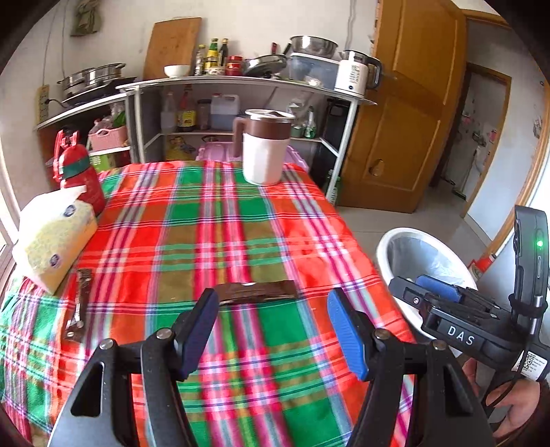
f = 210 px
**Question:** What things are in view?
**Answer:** Wrappers, a pitcher, a red bottle, a kettle, pans, a white bin, shelves

**Question:** Give me the range from the camera to the surface at x=191, y=155.
**Answer:** approx. 1153 mm

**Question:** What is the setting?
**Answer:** A kitchen with a table covered by a colourful plaid cloth.

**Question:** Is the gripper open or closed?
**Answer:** Open

**Question:** What distance is the plaid tablecloth at x=213, y=224 from the camera at?
**Answer:** approx. 293 mm

**Question:** What's the camera depth reading for the surface at x=290, y=232?
**Answer:** approx. 297 mm

